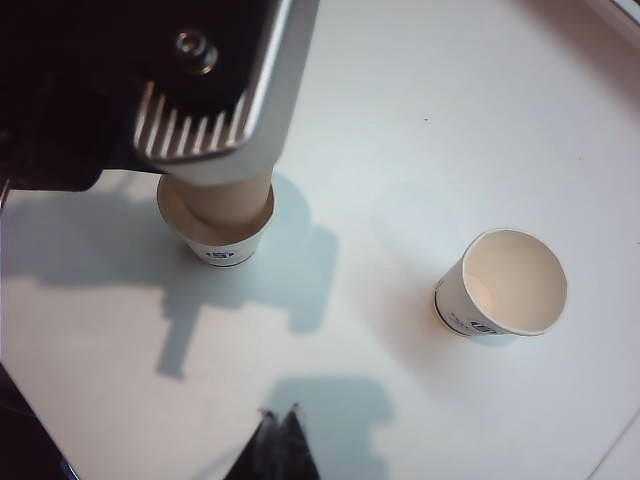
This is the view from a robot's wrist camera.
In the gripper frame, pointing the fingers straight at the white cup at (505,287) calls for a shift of 6.0 in to the right and 5.8 in down.
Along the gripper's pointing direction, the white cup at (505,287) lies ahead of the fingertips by 9.4 in.
